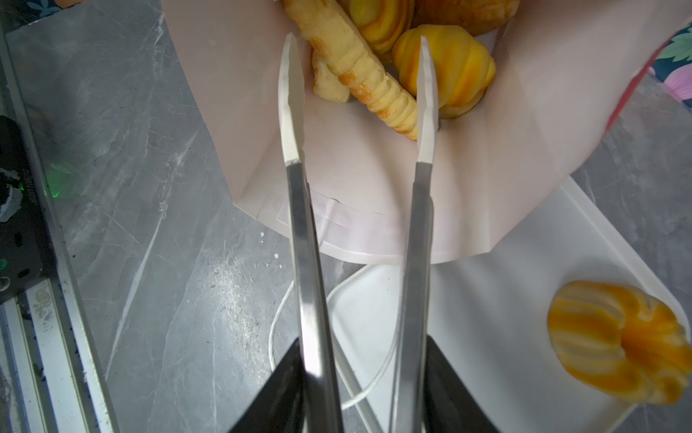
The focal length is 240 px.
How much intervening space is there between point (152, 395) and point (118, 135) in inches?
10.68

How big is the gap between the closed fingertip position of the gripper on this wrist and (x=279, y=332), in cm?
17.4

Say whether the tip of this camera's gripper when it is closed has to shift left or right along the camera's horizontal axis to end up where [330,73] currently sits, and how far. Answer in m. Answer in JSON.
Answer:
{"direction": "left", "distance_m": 0.025}

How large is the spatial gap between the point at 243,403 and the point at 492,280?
26.2cm

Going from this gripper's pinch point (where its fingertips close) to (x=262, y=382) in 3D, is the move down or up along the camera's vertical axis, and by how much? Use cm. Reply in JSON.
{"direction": "down", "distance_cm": 10.0}

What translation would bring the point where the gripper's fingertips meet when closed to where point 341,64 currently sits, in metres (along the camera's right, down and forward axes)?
(-0.014, -0.149, 0.083)

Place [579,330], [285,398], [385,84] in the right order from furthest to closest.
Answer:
[579,330] → [385,84] → [285,398]

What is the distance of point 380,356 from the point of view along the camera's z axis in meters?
0.23

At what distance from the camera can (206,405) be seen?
219 mm

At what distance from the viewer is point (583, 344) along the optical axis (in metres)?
0.20

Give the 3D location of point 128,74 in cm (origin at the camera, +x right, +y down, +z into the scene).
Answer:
(-30.4, -16.3, 31.3)

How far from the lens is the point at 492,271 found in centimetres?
25.1

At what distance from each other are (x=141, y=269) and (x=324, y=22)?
0.28 metres

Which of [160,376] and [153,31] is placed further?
[153,31]

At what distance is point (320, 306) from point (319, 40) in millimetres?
165

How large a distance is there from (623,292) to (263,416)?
0.29 m

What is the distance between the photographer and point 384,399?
0.22 m

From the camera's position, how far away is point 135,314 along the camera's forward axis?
238 mm

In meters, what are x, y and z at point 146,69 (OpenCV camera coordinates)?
(-0.283, -0.170, 0.315)

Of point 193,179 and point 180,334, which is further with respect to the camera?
point 193,179

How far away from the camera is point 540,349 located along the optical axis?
0.23 meters

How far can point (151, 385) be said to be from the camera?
0.731 ft

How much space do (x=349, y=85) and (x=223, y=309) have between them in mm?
229

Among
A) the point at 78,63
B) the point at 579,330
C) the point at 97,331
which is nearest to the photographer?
the point at 579,330

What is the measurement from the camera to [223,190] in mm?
274

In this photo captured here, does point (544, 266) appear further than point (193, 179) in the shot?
No

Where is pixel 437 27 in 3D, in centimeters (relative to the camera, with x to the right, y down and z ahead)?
(5.4, -12.4, 17.6)
